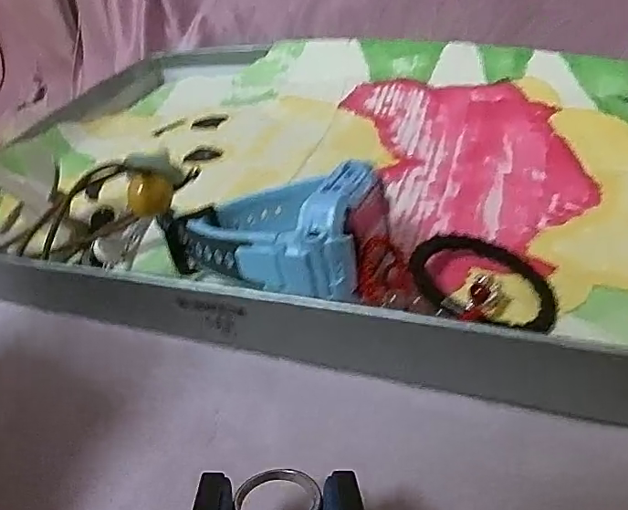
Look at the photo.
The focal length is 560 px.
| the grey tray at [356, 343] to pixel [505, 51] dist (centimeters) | 25.4 |
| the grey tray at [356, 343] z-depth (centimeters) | 16.0 |
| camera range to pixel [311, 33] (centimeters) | 91.3 |
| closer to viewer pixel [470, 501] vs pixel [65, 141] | pixel [470, 501] |
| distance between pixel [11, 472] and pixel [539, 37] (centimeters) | 94.0 |
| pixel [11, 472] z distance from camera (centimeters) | 14.9 |
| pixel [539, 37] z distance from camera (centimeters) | 83.6 |
